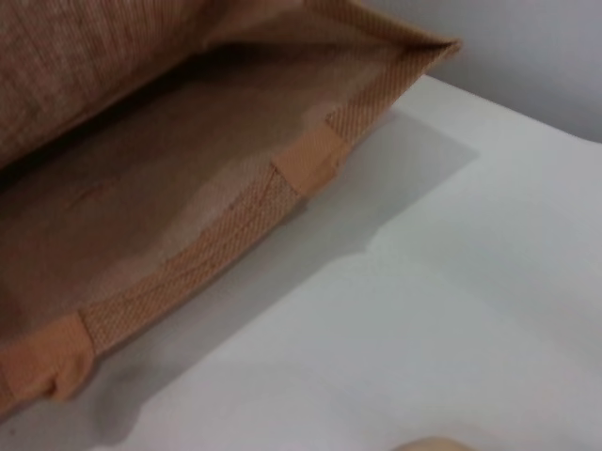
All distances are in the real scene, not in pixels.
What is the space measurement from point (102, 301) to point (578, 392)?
0.222 meters

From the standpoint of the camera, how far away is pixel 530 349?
0.266 m

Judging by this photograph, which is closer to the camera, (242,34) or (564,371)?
(564,371)

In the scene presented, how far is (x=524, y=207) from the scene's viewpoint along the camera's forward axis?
318 millimetres

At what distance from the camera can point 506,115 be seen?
0.366m

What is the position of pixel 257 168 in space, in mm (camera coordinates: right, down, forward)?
(-28, -32, 314)

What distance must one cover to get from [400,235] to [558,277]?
8.2 cm

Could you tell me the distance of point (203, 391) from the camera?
27.2 cm

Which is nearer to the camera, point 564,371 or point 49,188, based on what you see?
point 564,371

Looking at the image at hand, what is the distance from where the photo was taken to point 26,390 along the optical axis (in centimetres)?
23.4

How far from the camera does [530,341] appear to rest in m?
0.268

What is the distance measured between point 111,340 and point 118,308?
20mm

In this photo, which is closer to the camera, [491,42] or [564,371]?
[564,371]

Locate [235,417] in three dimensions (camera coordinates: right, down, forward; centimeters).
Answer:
(-3.3, 8.7, 26.2)

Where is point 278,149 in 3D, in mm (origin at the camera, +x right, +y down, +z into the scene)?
(-16, -43, 318)

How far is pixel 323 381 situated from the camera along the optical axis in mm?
268

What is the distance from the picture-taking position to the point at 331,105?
32.9 centimetres

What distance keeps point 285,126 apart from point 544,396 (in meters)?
0.193

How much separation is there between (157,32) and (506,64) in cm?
22.2

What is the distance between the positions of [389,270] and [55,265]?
0.586ft

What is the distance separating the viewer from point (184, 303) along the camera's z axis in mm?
306
